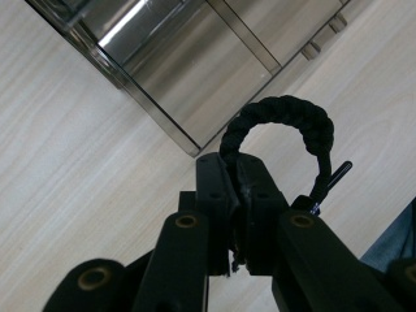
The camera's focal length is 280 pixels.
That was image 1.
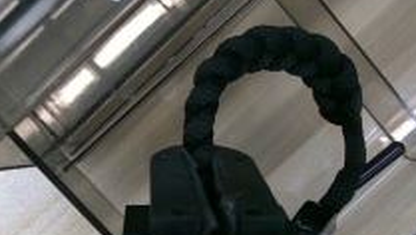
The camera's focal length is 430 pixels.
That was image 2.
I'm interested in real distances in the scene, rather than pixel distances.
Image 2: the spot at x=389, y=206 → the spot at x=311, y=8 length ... 8 centimetres
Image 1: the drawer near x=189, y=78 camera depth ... 22 centimetres
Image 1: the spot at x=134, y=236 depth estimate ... 22 centimetres
